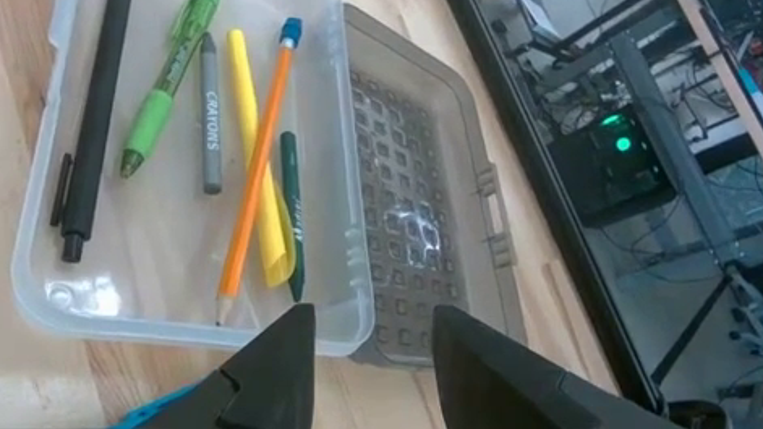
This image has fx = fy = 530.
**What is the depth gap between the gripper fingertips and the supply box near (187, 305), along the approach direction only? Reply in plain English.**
Looks like 0.089 m.

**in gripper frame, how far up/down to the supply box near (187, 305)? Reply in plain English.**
It's 0.043 m down.

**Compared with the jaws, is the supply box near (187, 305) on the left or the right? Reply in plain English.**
For the supply box near (187, 305), it's left.

